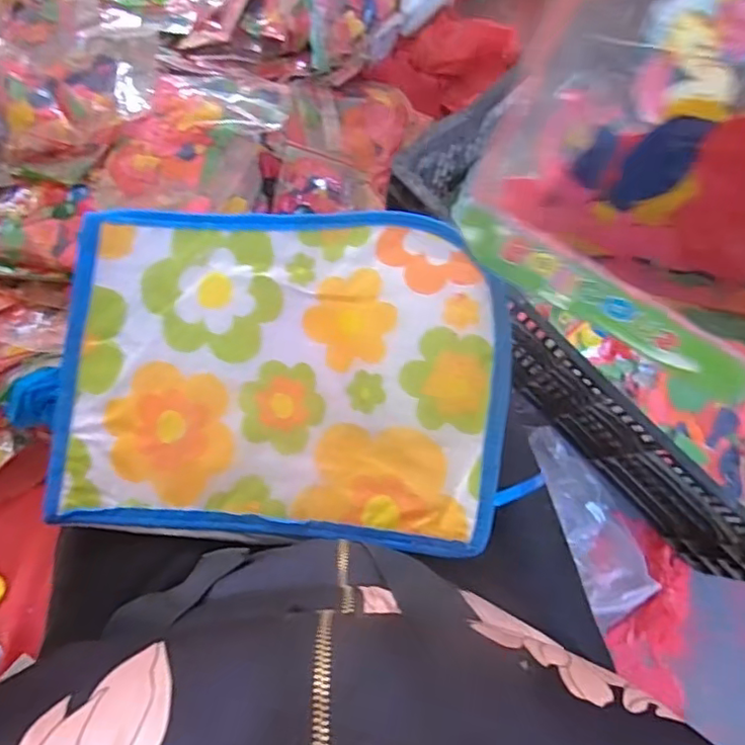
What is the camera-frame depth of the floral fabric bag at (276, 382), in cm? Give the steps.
Opposite edges: (60, 382), (509, 382)
Physical span parallel to the image plane ≈ 27.2 cm
Apparent span = 509 - 60 = 449 px
Focal length ≈ 600 px
Depth = focal length * physical span / apparent span = 600 * 27.2 / 449 = 36.3 cm
